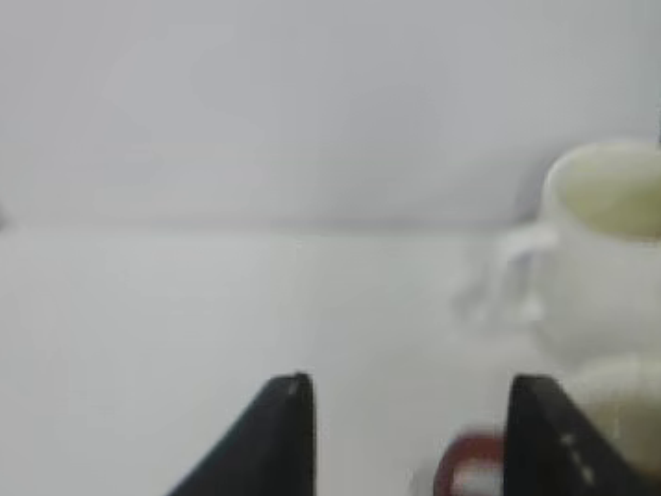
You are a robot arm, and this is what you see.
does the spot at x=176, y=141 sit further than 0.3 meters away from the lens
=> Yes.
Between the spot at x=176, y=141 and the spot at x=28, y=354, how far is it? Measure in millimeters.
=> It's about 134 millimeters.
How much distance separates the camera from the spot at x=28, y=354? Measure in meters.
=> Estimated at 0.483 meters.
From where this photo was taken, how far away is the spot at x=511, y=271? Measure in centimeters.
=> Close to 46.3 centimeters.
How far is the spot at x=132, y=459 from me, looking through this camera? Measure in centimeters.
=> Approximately 42.6 centimeters.
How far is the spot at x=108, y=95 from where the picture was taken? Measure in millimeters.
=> Roughly 487 millimeters.
